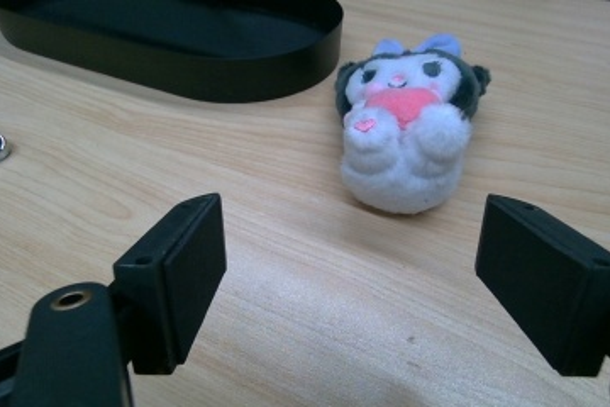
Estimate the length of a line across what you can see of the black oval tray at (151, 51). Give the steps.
Actual size ≈ 22.9 cm
Edges: (31, 50), (338, 50)
Size in pixels = 338 − 31 = 307 px
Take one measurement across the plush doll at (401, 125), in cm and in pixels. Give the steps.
Actual size ≈ 4.7 cm
Edges: (345, 130), (468, 120)
Size in pixels = √((468 − 345)² + (130 − 120)²) = 123 px
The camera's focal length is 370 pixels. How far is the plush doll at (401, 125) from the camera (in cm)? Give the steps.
Distance from the camera = focal length × actual size ÷ size in pixels = 370 × 4.7 ÷ 123 = 14.1 cm
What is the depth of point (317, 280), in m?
0.151
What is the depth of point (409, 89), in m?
0.157
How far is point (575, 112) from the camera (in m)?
0.245
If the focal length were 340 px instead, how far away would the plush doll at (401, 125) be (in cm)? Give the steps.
Distance from the camera = focal length × actual size ÷ size in pixels = 340 × 4.7 ÷ 123 = 13.0 cm
